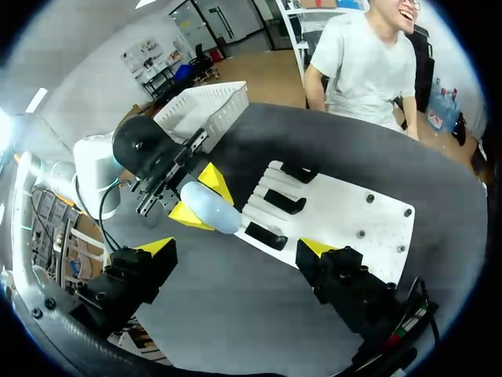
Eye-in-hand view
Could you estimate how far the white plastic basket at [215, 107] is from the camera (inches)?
21.7
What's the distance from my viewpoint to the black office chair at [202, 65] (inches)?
107.4
